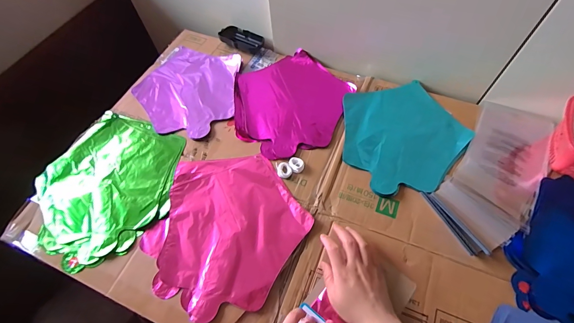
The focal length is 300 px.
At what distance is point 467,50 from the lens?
2.001 ft

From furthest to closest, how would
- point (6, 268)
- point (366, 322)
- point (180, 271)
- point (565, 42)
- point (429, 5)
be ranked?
1. point (6, 268)
2. point (429, 5)
3. point (565, 42)
4. point (180, 271)
5. point (366, 322)

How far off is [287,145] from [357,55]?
0.276m

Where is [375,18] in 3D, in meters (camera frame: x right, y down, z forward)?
(0.184, -0.297, 0.625)

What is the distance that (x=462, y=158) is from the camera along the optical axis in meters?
0.532

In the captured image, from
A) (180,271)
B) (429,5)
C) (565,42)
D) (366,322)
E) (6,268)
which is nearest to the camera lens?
(366,322)

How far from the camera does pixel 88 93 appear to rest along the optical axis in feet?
2.925

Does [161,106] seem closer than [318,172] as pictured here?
No

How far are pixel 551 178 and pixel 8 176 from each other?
119.9cm

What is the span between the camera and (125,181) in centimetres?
54.1

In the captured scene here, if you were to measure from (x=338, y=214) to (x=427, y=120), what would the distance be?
0.265 m

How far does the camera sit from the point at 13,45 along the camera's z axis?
93.7 centimetres

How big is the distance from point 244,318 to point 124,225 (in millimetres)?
250

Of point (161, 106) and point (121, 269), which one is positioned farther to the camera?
point (161, 106)

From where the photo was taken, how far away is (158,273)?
45.8 centimetres

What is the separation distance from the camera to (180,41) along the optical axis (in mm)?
755

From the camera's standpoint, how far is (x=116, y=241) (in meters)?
0.491

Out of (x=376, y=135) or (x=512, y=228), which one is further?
(x=376, y=135)

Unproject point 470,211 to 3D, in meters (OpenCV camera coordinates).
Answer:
(0.294, 0.080, 0.481)

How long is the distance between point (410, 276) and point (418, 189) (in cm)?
14.1

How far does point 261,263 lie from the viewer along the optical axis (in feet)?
1.515

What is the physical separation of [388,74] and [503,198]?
0.344m

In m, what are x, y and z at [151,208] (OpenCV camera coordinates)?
(-0.232, 0.080, 0.513)
